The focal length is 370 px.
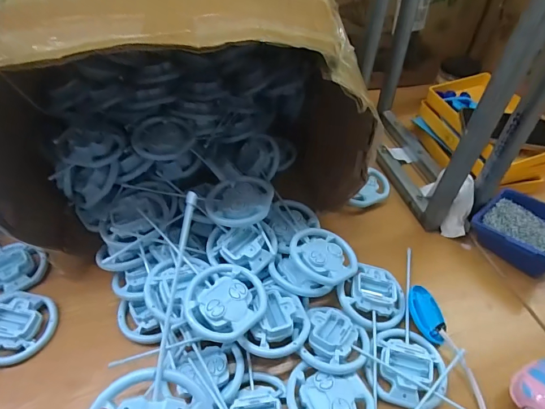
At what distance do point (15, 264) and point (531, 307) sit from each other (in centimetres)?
79.3

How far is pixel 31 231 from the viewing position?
55.4 centimetres

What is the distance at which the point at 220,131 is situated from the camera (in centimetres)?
69.1

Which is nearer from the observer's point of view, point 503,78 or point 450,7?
point 503,78

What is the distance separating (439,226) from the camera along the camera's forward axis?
2.092 feet

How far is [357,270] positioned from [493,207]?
0.269 metres

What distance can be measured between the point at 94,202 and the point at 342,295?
1.367ft

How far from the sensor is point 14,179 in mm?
636

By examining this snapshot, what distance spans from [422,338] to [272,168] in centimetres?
35.6

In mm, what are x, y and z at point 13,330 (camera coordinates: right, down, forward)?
(-358, 175, 517)

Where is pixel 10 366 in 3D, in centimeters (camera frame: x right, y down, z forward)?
(-35.7, 22.1, 50.9)

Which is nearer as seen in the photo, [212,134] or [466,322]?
[466,322]

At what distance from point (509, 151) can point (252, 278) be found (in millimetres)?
404

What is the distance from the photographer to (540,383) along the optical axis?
42.8 cm

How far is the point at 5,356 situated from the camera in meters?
0.513

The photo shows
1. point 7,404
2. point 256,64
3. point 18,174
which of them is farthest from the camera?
point 256,64

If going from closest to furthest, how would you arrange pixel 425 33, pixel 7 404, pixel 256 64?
pixel 7 404 < pixel 256 64 < pixel 425 33

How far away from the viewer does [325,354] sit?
47.1 cm

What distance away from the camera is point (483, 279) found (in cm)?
59.5

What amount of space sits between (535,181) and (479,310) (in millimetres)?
265

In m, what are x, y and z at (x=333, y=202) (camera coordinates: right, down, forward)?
(0.103, -0.003, 0.625)

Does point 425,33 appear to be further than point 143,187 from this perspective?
Yes

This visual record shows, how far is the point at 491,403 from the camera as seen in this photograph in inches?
18.47
